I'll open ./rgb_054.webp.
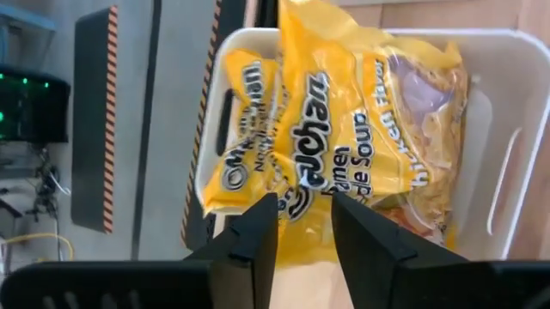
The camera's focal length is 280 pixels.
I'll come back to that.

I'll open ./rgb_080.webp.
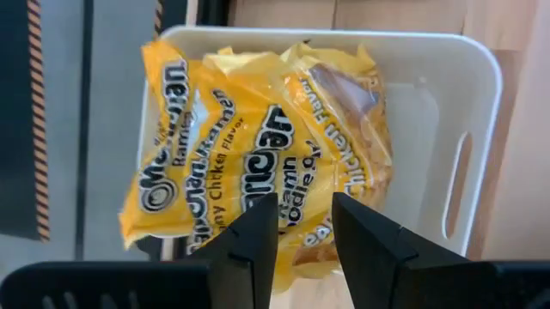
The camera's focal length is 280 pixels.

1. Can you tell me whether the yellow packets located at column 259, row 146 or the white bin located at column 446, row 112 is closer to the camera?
the yellow packets
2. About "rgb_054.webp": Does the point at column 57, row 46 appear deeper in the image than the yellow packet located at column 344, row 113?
yes
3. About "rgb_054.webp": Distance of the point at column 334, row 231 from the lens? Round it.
about 4 inches
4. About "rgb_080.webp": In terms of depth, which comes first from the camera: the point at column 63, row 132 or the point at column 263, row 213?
the point at column 263, row 213
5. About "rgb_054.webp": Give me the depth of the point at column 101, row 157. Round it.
about 72 inches
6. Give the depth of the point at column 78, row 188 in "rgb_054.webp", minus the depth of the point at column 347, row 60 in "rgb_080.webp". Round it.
71 inches
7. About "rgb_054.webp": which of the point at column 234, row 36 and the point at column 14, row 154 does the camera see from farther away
the point at column 14, row 154
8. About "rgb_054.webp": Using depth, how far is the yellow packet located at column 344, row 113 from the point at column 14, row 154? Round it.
about 108 inches
